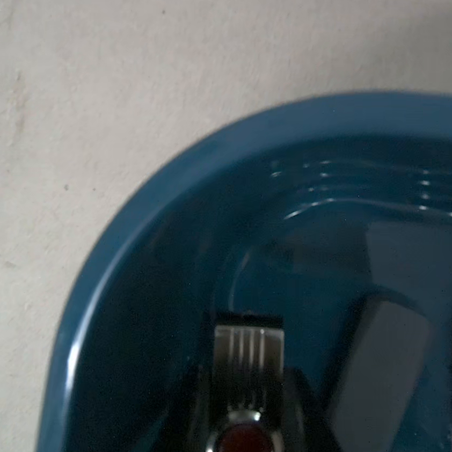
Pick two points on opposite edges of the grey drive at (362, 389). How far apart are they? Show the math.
Physical size ≈ 2.1 cm
Opposite edges: (337, 380), (408, 406)
Size in the image = sqrt((408 - 337)^2 + (406 - 380)^2) = 76 px
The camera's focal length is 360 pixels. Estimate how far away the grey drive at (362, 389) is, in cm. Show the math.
Distance = focal length * physical size / size in the image = 360 * 2.1 / 76 = 9.9 cm
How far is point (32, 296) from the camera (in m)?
0.140
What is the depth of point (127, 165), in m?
0.132
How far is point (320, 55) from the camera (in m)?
0.116
